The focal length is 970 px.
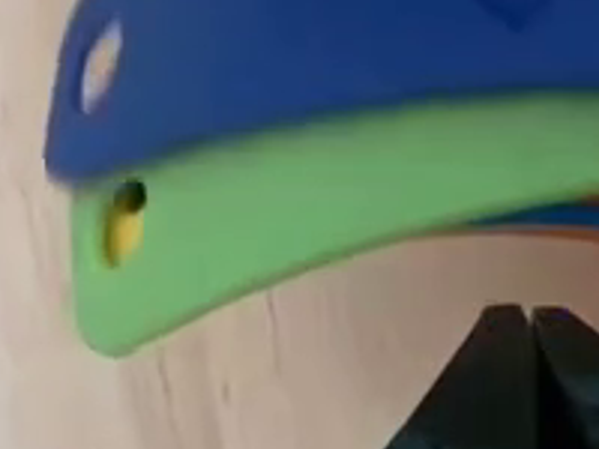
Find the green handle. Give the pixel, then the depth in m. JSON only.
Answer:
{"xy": [393, 217], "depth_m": 0.082}

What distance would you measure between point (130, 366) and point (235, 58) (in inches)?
4.05

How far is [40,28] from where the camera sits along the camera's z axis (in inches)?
8.96

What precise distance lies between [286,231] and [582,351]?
3.0 cm

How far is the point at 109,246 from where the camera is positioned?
106mm

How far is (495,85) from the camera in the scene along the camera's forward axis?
73 millimetres

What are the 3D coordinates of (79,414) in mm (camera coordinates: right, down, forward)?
(-39, 34, 186)

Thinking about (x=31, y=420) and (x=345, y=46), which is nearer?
(x=345, y=46)

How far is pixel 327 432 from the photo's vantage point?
0.161 metres

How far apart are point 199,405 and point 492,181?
109 millimetres

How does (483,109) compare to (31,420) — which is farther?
(31,420)

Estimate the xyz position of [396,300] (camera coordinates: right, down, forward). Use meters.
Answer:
(0.017, 0.013, 0.162)

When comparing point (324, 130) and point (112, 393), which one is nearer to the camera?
point (324, 130)

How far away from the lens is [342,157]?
0.085 m

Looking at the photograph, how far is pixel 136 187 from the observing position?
10.5 centimetres

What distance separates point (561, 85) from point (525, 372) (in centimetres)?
2.7

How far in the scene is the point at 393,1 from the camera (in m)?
0.082

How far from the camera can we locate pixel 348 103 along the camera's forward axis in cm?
8.2
